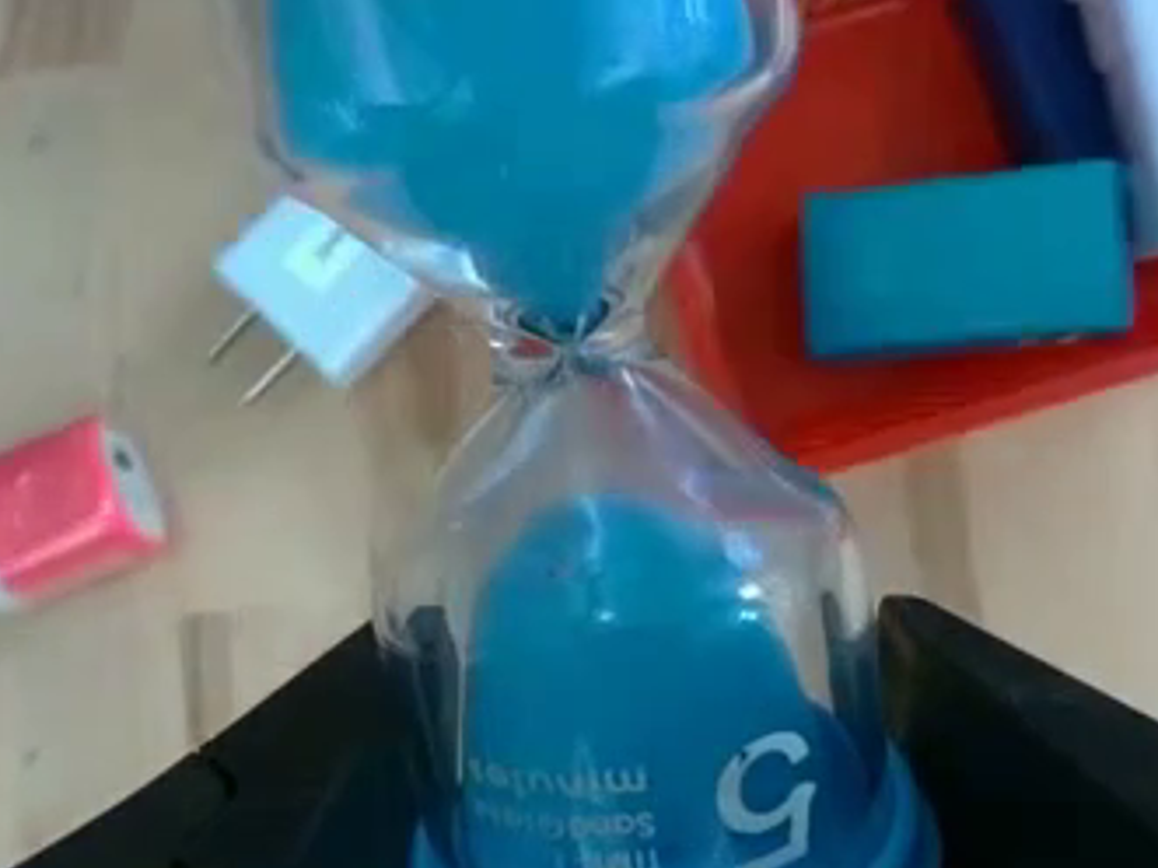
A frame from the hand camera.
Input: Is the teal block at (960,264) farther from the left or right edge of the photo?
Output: Left
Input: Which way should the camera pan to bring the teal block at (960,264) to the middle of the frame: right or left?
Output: Right
